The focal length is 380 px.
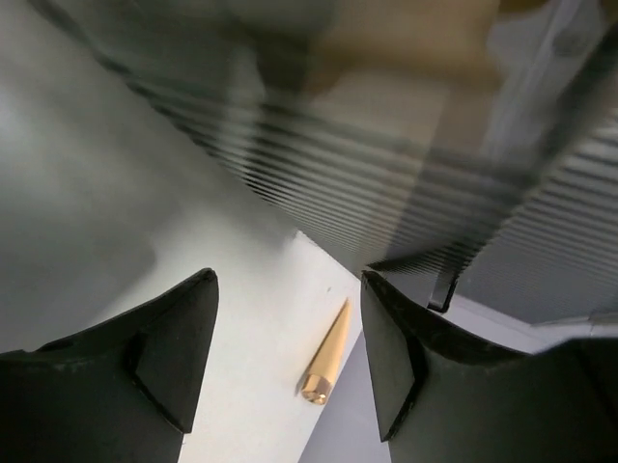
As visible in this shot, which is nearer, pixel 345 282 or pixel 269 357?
pixel 269 357

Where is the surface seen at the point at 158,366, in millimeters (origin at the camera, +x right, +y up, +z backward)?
(-34, -31, -91)

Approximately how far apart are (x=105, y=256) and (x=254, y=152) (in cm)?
6.4

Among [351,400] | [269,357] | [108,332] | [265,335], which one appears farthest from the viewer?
[351,400]

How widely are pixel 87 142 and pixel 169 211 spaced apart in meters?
0.046

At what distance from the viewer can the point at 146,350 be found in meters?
0.083

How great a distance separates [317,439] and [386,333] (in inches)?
28.94

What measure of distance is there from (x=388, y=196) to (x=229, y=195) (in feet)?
0.336

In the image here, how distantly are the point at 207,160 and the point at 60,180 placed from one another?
0.063m

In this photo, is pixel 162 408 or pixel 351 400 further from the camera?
pixel 351 400

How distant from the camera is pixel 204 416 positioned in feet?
0.818

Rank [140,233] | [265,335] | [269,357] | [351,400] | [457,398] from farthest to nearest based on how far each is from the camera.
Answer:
[351,400] > [269,357] > [265,335] > [140,233] > [457,398]

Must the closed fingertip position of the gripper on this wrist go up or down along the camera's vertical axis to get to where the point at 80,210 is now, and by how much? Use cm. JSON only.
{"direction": "up", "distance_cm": 2.4}

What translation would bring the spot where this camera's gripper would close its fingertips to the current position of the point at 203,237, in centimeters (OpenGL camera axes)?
(-4.1, 1.6, -2.9)

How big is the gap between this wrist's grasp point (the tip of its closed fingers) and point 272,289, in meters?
0.131

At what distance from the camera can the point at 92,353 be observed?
0.223ft

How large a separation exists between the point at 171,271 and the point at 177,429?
3.01 inches

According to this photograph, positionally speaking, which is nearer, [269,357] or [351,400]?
[269,357]

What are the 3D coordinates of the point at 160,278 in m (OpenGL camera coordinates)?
(-0.060, -0.018, -0.161)

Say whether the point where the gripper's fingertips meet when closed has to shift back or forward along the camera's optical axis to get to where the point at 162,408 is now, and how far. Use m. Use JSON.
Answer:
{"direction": "back", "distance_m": 0.056}

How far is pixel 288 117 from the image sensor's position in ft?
0.283

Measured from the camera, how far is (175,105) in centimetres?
11.4

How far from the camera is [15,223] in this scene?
100mm

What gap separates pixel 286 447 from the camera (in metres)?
0.530

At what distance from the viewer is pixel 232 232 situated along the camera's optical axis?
20.0cm

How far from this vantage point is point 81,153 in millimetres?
109

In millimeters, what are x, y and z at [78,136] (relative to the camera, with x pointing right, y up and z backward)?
(-63, 28, -107)
